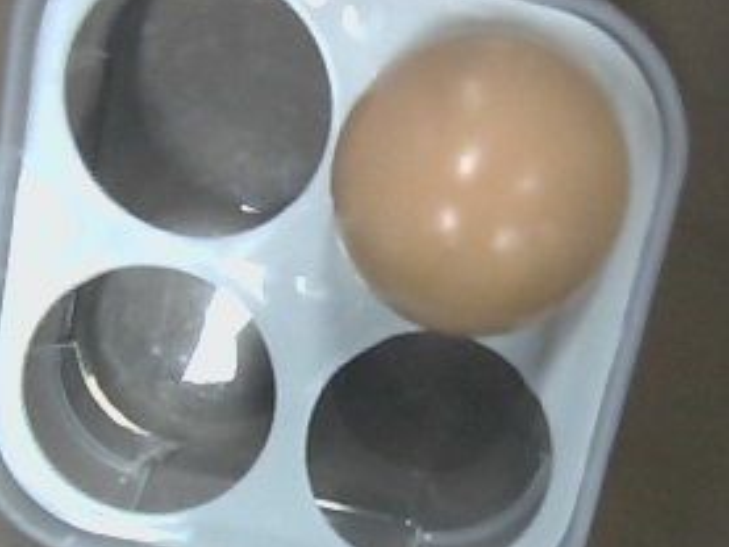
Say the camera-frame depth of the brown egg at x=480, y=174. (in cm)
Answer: 15.7 cm, roughly.
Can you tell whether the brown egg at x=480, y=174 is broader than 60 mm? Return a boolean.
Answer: False
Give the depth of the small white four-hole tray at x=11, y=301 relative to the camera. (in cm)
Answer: About 19.4 cm from the camera.
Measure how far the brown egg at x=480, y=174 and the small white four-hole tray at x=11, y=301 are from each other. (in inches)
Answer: That's roughly 3.3 in.
